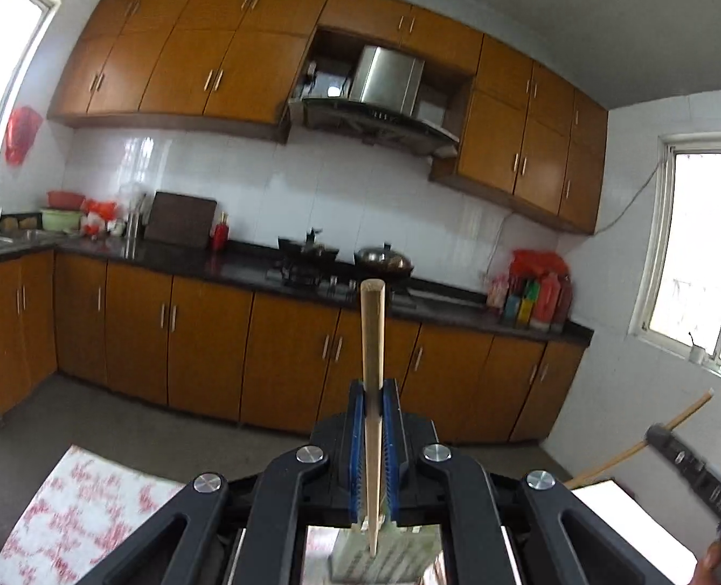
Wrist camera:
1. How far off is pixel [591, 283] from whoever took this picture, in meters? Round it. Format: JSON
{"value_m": 1.79}
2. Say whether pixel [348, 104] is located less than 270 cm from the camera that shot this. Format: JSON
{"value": true}
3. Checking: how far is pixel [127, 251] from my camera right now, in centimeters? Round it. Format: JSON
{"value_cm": 133}
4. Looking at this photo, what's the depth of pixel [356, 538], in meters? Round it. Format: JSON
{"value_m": 0.28}
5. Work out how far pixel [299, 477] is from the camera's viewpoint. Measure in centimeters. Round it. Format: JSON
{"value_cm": 7}
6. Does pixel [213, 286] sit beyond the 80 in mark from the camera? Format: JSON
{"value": false}
